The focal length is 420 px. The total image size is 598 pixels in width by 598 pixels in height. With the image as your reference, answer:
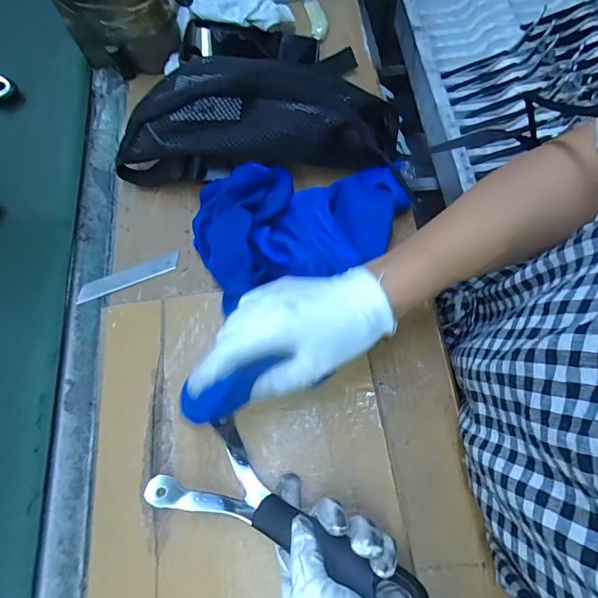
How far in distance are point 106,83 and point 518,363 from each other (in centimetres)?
55.3

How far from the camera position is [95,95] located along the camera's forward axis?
51.6 cm

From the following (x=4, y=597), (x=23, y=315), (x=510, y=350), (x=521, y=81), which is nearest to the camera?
(x=510, y=350)

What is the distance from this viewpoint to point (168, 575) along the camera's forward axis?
1.042 feet

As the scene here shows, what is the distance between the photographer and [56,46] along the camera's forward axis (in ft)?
1.787

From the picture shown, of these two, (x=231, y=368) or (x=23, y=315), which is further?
(x=23, y=315)

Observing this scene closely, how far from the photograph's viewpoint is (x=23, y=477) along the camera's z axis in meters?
0.349

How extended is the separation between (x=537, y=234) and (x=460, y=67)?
628 millimetres

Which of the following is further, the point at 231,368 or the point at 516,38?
the point at 516,38

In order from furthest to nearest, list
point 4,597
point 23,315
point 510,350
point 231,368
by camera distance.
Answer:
point 23,315 > point 4,597 > point 231,368 > point 510,350

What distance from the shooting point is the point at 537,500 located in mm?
225

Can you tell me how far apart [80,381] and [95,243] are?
14.5cm

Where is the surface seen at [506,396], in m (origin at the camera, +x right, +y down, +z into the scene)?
(0.128, 0.060, 0.256)

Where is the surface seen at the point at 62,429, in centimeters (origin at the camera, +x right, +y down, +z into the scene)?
(-20.5, 11.3, 36.1)

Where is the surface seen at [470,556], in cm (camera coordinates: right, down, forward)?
(13.1, 19.7, 31.9)

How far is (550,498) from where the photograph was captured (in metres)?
0.220

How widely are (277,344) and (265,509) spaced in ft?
0.429

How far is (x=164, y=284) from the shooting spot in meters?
0.417

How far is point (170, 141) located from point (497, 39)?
69.9 cm

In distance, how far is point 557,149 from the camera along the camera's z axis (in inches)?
11.77

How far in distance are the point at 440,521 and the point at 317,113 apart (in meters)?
0.379

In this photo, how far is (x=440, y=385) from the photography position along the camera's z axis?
0.369 m

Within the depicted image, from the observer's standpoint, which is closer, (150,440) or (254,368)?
(254,368)
